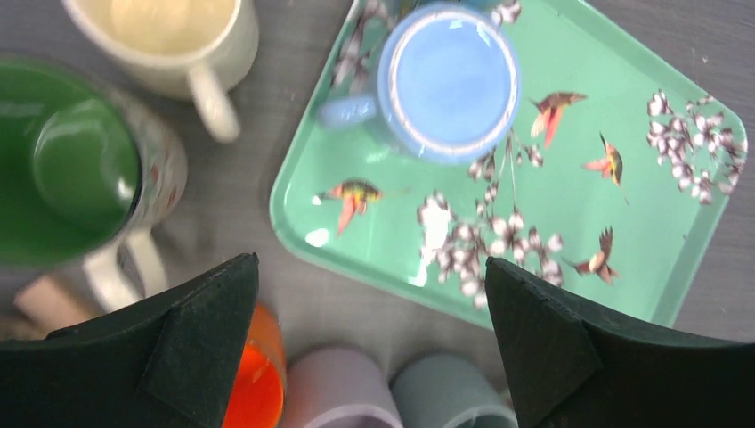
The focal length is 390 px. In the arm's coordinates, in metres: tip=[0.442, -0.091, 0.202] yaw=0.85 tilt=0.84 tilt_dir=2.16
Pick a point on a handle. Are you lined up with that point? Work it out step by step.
Handle: pixel (215, 111)
Where the gripper would land if it went straight down: (315, 223)
Offset right in the image ≈ -0.067 m
Offset up in the image ≈ 0.075 m
Image right, in the arm's axes = (cos(yaw), sin(yaw)) = (cos(0.85), sin(0.85)) = (0.660, 0.751)
Image up, in the arm's axes = (-sin(yaw), cos(yaw)) = (-0.751, 0.660)
Move = offset right · image right + offset up · image up = -0.067 · (0.660, 0.751) + 0.075 · (-0.751, 0.660) = (-0.101, -0.001) m
Goal = tip + move = (0.442, -0.091) + (-0.101, -0.001) = (0.341, -0.092) m
Length of the move = √((-0.101)² + (-0.001)²) = 0.101 m
Lined up (within 0.02 m)? 0.101 ≥ 0.02, so no
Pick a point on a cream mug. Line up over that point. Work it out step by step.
Cream mug: pixel (182, 44)
Where the gripper would land if it went straight down: (315, 223)
Offset right in the image ≈ -0.084 m
Offset up in the image ≈ 0.112 m
Image right, in the arm's axes = (cos(yaw), sin(yaw)) = (cos(0.85), sin(0.85)) = (0.660, 0.751)
Image up, in the arm's axes = (-sin(yaw), cos(yaw)) = (-0.751, 0.660)
Move = offset right · image right + offset up · image up = -0.084 · (0.660, 0.751) + 0.112 · (-0.751, 0.660) = (-0.140, 0.011) m
Goal = tip + move = (0.442, -0.091) + (-0.140, 0.011) = (0.302, -0.080) m
Length of the move = √((-0.140)² + 0.011²) = 0.140 m
Lined up already (within 0.02 m)? 0.140 ≥ 0.02, so no
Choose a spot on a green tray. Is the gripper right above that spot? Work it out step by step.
Green tray: pixel (412, 247)
Where the gripper would land if it went straight down: (315, 223)
Offset right in the image ≈ 0.086 m
Offset up in the image ≈ -0.023 m
Image right, in the arm's axes = (cos(yaw), sin(yaw)) = (cos(0.85), sin(0.85)) = (0.660, 0.751)
Image up, in the arm's axes = (-sin(yaw), cos(yaw)) = (-0.751, 0.660)
Move = offset right · image right + offset up · image up = 0.086 · (0.660, 0.751) + (-0.023) · (-0.751, 0.660) = (0.074, 0.049) m
Goal = tip + move = (0.442, -0.091) + (0.074, 0.049) = (0.516, -0.042) m
Length of the move = √(0.074² + 0.049²) = 0.089 m
Lined up (within 0.02 m)? 0.089 ≥ 0.02, so no
